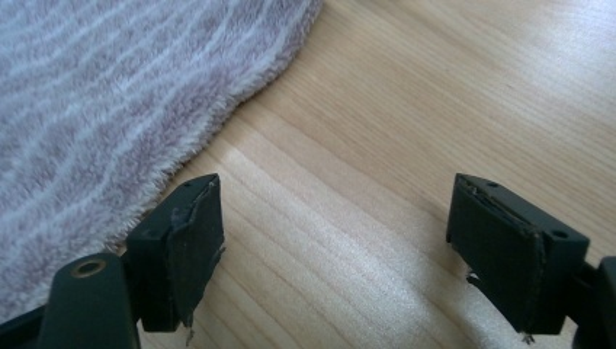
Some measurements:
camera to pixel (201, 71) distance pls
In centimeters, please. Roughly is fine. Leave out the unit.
12
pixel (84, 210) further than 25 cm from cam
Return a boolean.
false
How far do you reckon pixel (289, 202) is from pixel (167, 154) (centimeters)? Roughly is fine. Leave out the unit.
5
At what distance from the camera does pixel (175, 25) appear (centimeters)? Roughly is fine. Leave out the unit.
14
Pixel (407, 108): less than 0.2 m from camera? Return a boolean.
true
